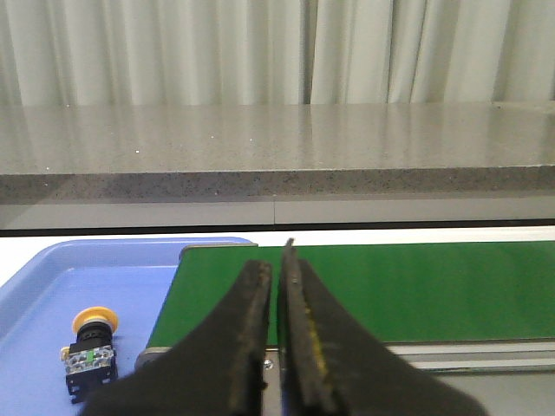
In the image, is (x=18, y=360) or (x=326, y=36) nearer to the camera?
(x=18, y=360)

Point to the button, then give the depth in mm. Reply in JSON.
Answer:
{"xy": [89, 347], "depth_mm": 355}

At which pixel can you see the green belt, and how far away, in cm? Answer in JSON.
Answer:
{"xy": [416, 287], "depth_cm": 36.7}

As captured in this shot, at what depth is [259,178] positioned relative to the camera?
1.964 ft

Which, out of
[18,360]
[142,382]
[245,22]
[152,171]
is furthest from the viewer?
[245,22]

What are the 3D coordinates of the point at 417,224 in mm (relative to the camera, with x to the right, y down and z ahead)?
(206, 51, 632)

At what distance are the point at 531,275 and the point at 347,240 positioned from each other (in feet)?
0.814

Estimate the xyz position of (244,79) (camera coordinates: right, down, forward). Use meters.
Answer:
(-0.078, -0.257, 0.987)

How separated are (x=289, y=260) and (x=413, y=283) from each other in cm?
29.6

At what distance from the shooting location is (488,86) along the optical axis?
1002 millimetres

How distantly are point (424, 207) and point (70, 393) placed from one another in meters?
0.487

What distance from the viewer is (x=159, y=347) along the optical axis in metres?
0.305

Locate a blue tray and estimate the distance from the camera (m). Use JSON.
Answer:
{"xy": [52, 287], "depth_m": 0.492}

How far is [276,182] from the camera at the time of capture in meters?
0.601

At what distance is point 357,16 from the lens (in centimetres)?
95.5

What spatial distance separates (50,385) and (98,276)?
169mm

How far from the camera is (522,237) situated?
56.5 centimetres

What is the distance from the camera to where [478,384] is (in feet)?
1.043

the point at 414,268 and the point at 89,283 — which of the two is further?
the point at 89,283

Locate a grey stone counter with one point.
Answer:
(277, 147)

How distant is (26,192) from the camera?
1.971 feet
